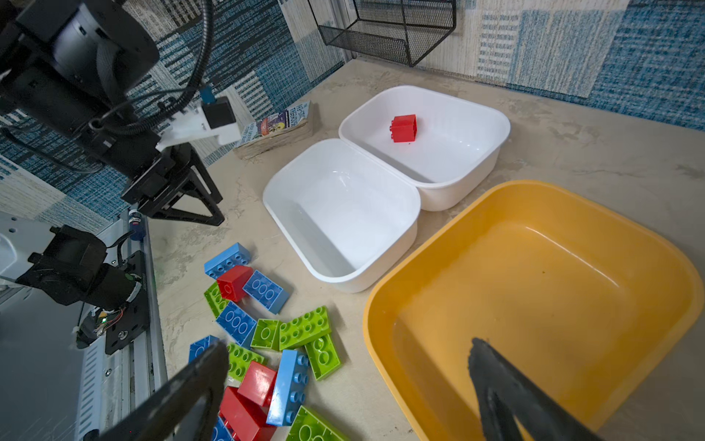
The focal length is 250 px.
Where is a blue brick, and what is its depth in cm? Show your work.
Location: (292, 375)
Endpoints: (274, 385), (303, 392)
Span in pixels = sqrt((303 - 274)^2 + (392 - 385)^2) = 30 px
Physical span ≈ 3.2 cm
Depth = focal length * physical span / span in pixels = 250 * 3.2 / 30 = 26.7 cm
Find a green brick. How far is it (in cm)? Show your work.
Location: (309, 326)
Endpoints: (279, 340), (328, 318)
Span in pixels = sqrt((328 - 279)^2 + (340 - 318)^2) = 54 px
Physical span ≈ 6.4 cm
Depth = focal length * physical span / span in pixels = 250 * 6.4 / 54 = 29.6 cm
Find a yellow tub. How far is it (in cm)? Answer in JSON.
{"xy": [539, 274], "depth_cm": 26.7}
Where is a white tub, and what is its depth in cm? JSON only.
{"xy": [449, 160], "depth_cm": 39.9}
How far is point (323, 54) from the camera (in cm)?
77.4
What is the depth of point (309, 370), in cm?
29.0
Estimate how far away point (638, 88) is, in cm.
34.7
